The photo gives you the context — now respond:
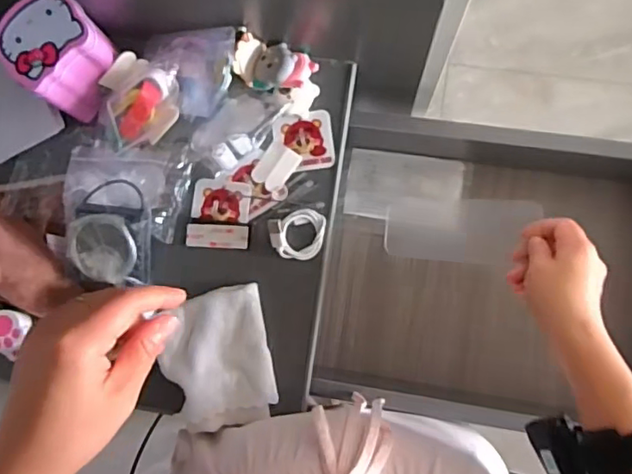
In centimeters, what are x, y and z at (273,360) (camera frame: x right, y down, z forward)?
(-3.8, 11.1, 49.7)

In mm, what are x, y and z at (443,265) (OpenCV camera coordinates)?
(143, 32, 630)

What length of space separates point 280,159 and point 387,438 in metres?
0.260

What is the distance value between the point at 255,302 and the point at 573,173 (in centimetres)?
38.2

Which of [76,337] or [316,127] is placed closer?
[76,337]

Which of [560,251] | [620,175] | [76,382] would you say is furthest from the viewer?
[620,175]

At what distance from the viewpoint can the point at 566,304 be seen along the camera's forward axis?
1.370ft

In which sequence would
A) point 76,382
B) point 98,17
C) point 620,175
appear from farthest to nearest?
point 620,175 → point 98,17 → point 76,382

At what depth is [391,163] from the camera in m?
0.632

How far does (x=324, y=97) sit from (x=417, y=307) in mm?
262

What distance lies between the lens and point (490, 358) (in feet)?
2.003

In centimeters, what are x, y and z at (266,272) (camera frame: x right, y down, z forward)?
(-4.5, 3.3, 50.4)

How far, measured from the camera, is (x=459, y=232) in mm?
626

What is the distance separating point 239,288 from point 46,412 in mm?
239

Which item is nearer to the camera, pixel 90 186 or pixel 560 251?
pixel 560 251

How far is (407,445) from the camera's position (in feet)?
1.383

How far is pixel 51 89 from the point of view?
0.460m

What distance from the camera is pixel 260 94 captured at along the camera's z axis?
511 millimetres

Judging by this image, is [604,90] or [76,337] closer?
[76,337]

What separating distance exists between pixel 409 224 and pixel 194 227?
0.815 feet

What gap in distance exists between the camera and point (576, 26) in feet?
3.760

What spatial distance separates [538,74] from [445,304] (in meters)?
0.773

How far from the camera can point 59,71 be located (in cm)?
45.5
